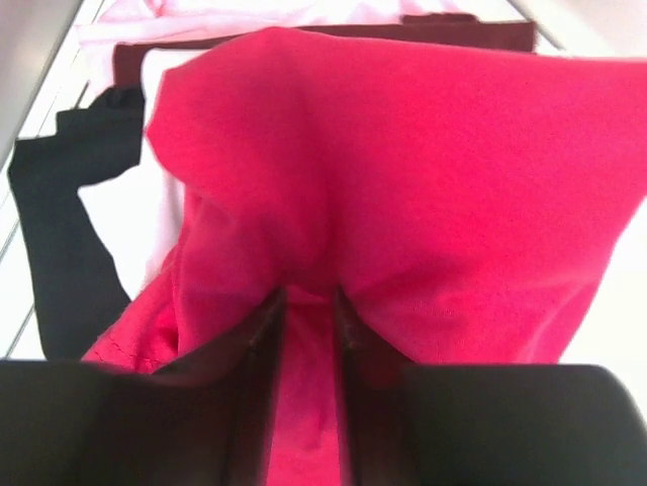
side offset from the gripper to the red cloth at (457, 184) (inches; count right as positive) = 1.9
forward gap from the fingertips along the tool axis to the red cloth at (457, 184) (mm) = 14
